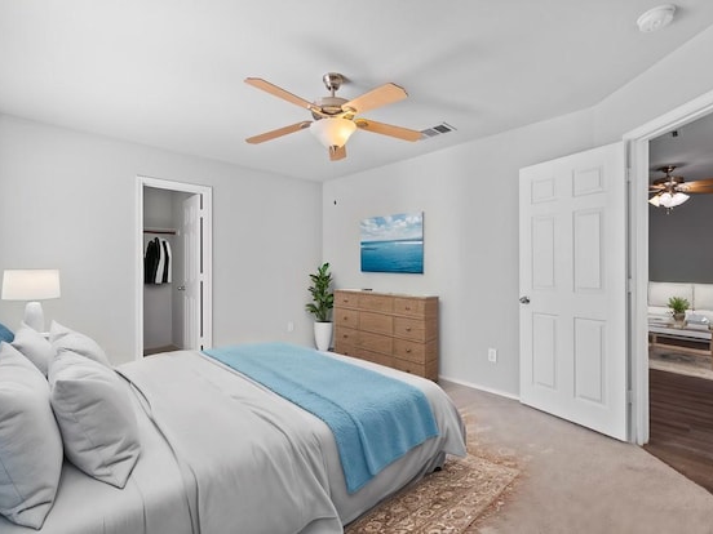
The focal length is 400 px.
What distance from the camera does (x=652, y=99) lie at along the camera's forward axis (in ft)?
8.30

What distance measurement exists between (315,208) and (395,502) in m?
4.38

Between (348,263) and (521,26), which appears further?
(348,263)

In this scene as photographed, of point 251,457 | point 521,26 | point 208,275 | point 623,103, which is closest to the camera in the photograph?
point 251,457

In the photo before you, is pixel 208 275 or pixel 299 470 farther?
pixel 208 275

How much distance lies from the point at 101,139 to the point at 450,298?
3.86 metres

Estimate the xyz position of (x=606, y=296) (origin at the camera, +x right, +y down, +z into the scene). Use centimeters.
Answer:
(184, 21, 287)

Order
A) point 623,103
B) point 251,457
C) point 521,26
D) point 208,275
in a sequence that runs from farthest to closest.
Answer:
point 208,275 > point 623,103 > point 521,26 > point 251,457

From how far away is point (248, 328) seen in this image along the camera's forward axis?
199 inches

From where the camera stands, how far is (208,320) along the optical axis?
470 centimetres

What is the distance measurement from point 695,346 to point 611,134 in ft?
13.1

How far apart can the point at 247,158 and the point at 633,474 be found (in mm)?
4505

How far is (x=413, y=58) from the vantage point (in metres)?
2.42

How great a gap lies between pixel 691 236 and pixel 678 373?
3910 millimetres

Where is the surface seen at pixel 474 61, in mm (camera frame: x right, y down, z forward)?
(735, -1280, 2443)

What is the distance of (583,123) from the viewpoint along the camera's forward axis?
10.5 ft

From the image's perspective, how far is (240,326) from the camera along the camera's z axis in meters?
4.99

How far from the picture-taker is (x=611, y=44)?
2.26 m

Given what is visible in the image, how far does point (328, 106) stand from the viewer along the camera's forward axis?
2.44 metres

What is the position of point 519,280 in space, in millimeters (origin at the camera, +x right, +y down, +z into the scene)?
(1466, 121, 3518)

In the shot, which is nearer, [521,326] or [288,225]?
[521,326]

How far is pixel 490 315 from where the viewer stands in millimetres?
3887

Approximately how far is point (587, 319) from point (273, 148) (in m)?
3.40
